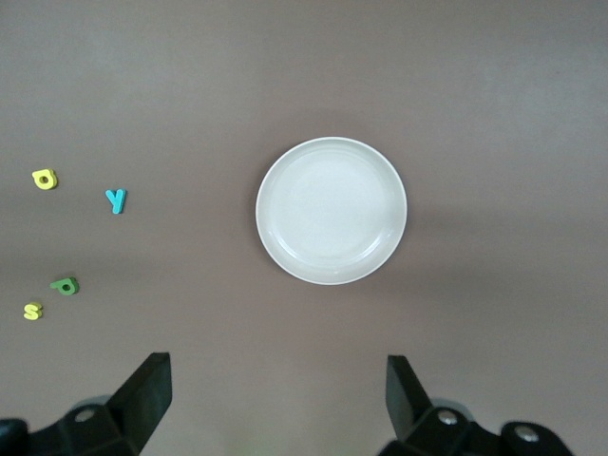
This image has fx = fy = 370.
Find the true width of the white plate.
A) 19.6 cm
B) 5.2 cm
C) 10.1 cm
A)
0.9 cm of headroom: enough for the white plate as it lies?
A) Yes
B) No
B)
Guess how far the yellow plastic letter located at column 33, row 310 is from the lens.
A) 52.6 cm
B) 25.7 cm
A)
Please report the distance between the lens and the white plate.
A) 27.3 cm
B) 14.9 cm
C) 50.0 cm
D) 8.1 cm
C)
